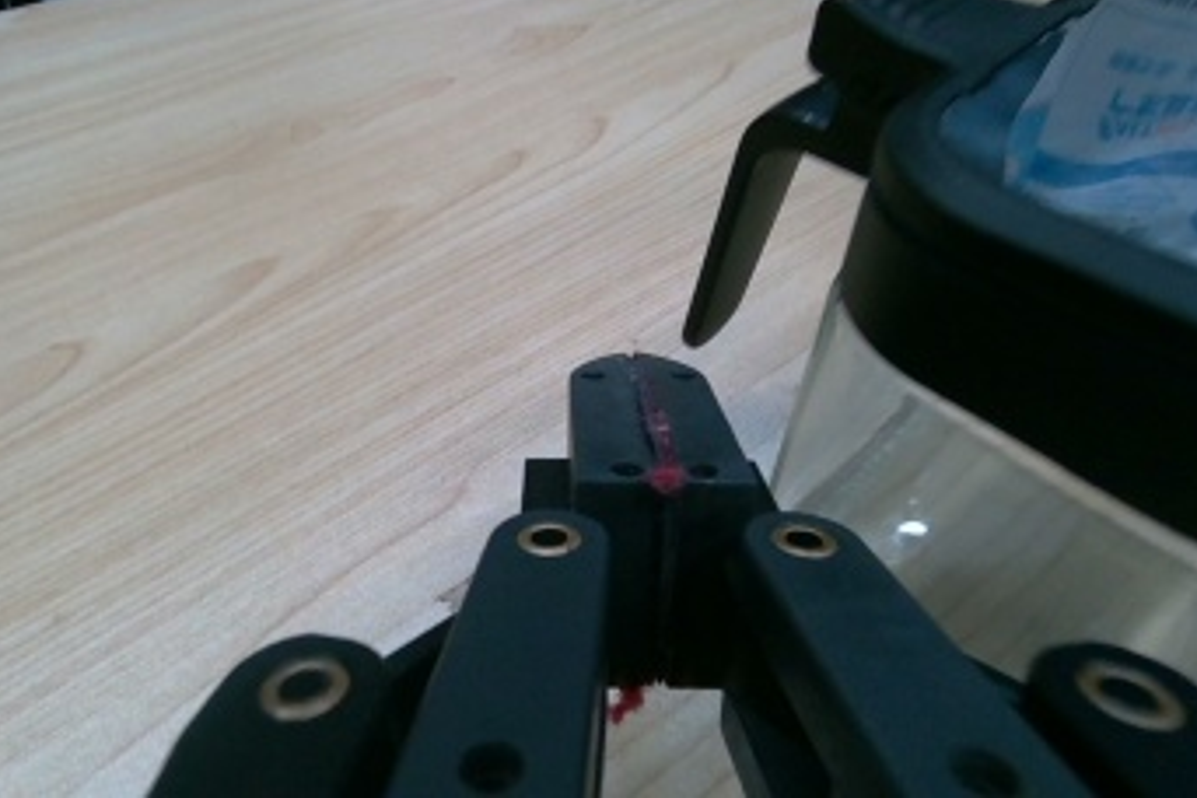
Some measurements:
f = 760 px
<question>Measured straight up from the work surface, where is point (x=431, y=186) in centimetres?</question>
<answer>about 0.0 cm</answer>
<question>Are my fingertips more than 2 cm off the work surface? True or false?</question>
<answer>true</answer>
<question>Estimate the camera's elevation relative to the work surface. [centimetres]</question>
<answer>about 12.5 cm</answer>
